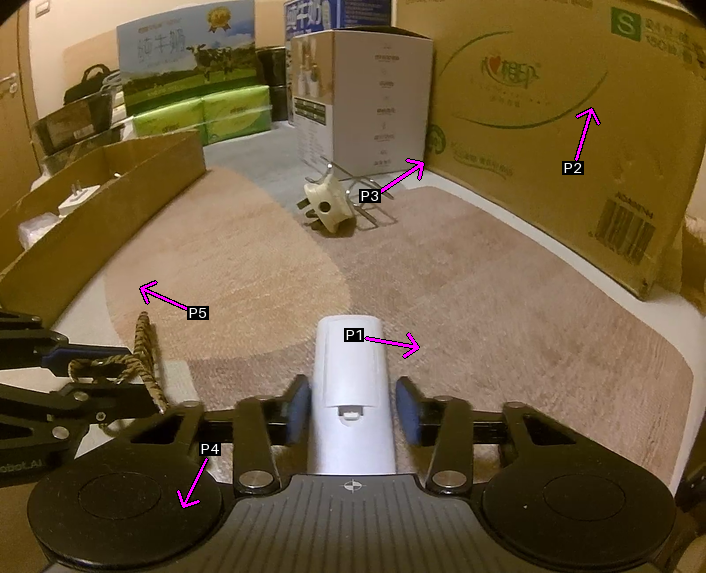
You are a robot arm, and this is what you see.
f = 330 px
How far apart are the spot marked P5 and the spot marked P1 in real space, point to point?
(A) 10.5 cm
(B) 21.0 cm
B
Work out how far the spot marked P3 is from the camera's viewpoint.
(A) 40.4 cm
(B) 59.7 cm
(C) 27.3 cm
A
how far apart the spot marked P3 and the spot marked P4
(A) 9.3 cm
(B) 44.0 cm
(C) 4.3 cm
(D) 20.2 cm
B
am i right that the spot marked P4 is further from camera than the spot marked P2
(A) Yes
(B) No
B
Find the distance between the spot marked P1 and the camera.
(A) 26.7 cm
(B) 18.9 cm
B
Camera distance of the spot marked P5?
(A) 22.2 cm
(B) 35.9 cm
A
